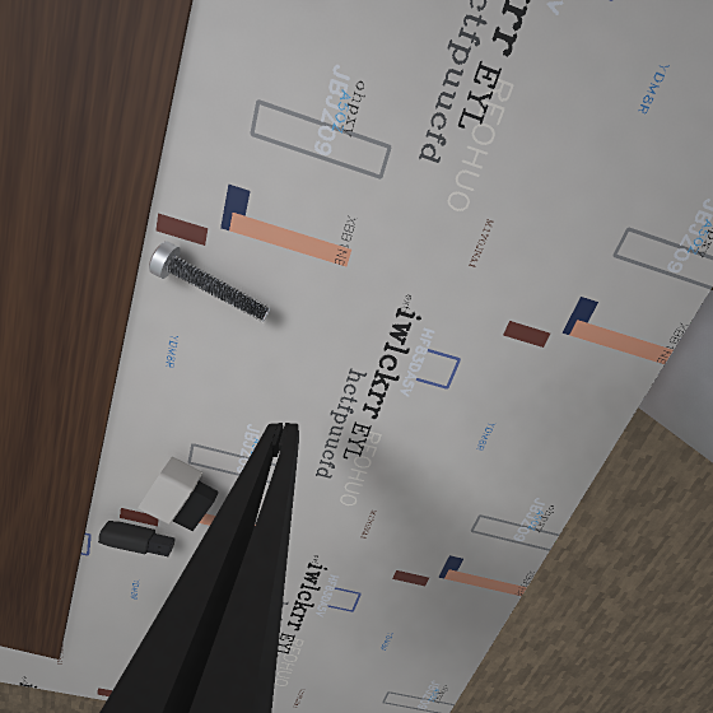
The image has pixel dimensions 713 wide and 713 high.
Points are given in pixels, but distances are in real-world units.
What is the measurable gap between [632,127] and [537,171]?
38 mm

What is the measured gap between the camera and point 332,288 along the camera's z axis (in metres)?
0.187

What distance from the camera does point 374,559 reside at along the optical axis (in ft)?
0.807

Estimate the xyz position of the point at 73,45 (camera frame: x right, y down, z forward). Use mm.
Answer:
(-104, -114, 153)

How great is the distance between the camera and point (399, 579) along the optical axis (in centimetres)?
25.2

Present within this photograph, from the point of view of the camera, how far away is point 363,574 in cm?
25.0

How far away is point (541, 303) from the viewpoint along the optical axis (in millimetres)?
190

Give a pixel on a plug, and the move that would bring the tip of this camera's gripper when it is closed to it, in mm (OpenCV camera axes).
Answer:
(178,495), offset (-61, 41, 44)

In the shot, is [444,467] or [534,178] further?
[444,467]

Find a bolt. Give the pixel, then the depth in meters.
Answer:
(197, 276), 0.175 meters

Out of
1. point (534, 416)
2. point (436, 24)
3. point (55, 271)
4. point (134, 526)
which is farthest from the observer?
point (134, 526)

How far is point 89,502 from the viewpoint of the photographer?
0.228 m

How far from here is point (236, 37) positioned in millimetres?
154

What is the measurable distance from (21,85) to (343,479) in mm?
218

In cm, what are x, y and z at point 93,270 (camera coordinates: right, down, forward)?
(-11.5, -3.8, 18.2)

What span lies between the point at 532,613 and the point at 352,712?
1603 mm

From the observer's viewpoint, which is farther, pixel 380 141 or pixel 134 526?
pixel 134 526

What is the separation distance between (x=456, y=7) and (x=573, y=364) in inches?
6.15

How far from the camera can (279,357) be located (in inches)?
7.84
